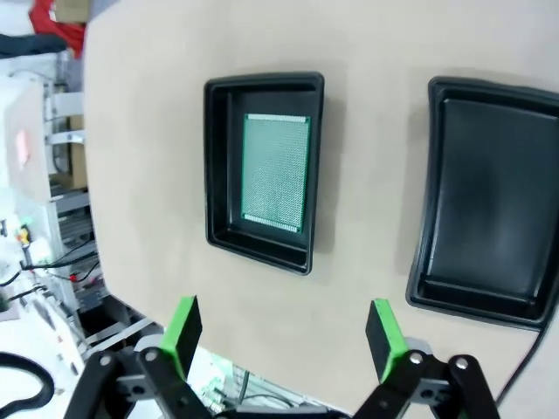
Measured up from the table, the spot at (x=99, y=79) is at 0.00 m.
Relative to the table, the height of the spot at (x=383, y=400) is 0.21 m.
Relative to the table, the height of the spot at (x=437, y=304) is 0.03 m.
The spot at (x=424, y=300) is 0.03 m above the table.
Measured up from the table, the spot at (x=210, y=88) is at 0.03 m.
